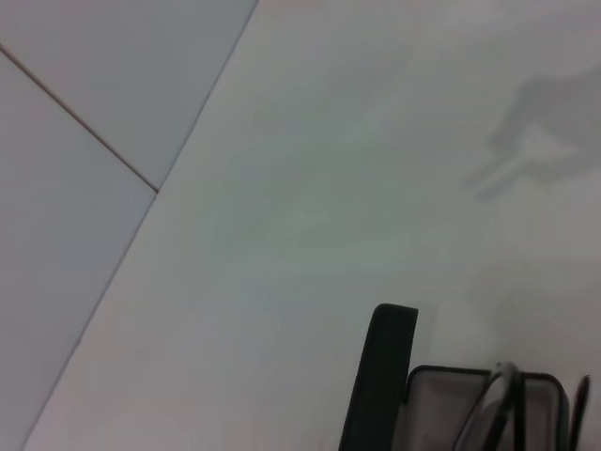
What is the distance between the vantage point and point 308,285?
1.116 ft

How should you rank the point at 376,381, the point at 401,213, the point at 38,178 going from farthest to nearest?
the point at 38,178, the point at 401,213, the point at 376,381

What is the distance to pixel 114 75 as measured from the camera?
17.91 inches

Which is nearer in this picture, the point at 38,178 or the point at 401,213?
the point at 401,213

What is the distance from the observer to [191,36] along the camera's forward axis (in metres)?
0.525

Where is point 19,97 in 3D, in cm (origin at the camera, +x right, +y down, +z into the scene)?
(-18.7, -9.0, 39.3)

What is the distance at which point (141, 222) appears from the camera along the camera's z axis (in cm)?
47.0

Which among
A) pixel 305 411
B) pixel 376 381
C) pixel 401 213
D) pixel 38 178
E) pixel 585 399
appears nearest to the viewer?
pixel 376 381

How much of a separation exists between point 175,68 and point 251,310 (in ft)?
0.849

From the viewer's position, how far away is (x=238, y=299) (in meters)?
0.364

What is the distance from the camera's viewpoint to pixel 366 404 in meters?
0.194

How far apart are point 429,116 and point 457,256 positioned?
0.375ft

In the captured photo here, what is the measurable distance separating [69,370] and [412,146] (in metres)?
0.282

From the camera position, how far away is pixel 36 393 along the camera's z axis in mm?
394

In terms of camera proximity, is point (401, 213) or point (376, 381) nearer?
point (376, 381)

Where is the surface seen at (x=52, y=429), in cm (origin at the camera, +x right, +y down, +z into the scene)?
(-16.0, 13.3, 38.1)

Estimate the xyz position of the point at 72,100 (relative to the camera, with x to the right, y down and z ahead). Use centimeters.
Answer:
(-16.3, -9.5, 42.5)

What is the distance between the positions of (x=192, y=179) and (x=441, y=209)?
227mm

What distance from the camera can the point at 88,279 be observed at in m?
0.429

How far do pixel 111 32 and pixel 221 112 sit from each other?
4.33 inches

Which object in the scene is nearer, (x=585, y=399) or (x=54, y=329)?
(x=585, y=399)

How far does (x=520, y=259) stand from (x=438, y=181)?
7.5 centimetres

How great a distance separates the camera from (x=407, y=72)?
0.412 metres
